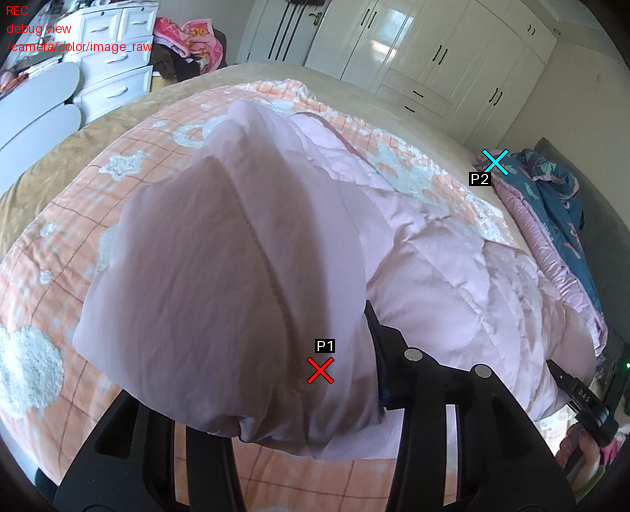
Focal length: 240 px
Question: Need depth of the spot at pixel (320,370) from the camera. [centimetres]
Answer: 8.0 centimetres

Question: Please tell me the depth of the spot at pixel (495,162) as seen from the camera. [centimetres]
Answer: 102.3 centimetres

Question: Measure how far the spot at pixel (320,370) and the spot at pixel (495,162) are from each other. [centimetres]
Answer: 148.9 centimetres

